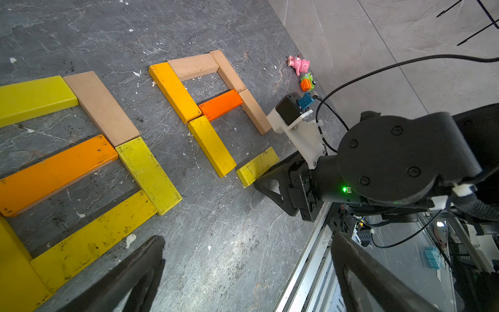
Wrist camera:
What is the longest dimension of the yellow bar @ (x=139, y=160)? Measure in cm. Round it.
The length of the yellow bar @ (x=139, y=160) is about 9 cm.
Please tell me whether the yellow bar @ (x=139, y=160) or the pink toy @ (x=300, y=64) is farther from the camera.
Seen from the camera, of the yellow bar @ (x=139, y=160) and the pink toy @ (x=300, y=64) the further one is the pink toy.
Estimate the distance from the camera to the orange bar @ (x=226, y=102). Measure in cm. Round it.
The distance between the lens and the orange bar @ (x=226, y=102) is 31 cm.
